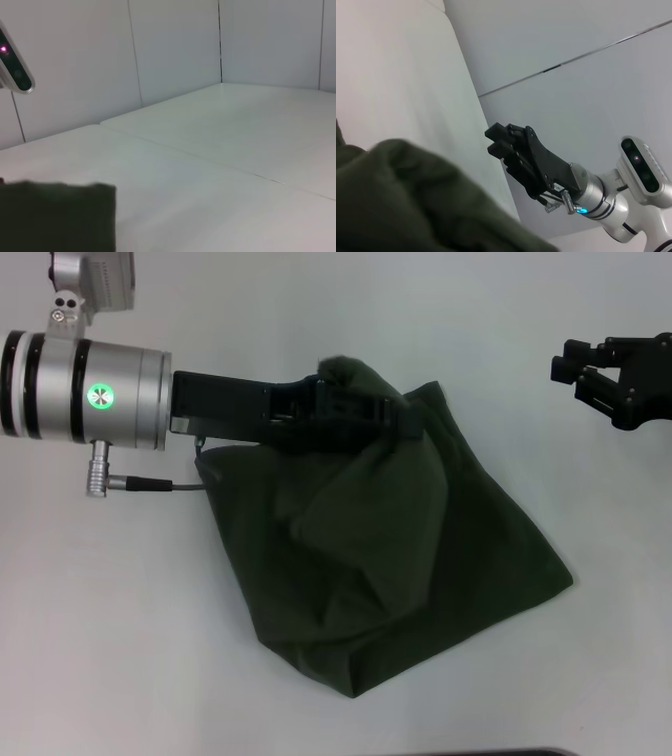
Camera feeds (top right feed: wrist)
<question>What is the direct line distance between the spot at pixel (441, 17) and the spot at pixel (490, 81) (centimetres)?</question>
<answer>17.8 cm</answer>
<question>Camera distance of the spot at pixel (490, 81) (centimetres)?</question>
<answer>77.0 cm</answer>
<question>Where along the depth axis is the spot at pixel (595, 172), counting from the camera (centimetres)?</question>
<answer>73.5 cm</answer>
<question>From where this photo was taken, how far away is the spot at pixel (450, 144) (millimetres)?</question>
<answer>514 mm</answer>
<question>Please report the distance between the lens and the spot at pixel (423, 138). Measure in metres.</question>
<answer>0.439 m</answer>
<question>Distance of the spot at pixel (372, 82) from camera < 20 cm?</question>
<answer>No</answer>
